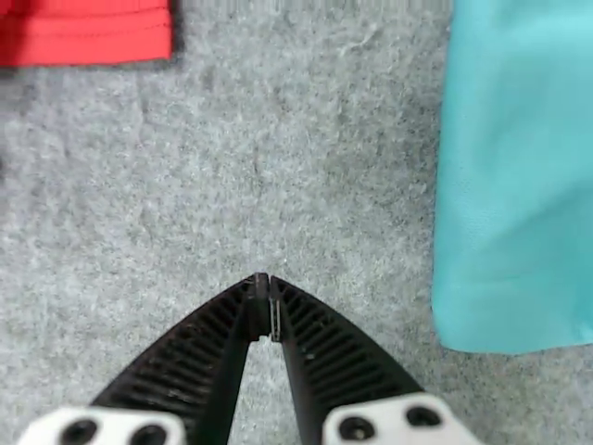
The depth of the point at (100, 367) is 20.1 centimeters.
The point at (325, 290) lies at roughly 19.5 centimeters from the camera.
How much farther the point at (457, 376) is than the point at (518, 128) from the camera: 4.9 centimeters.
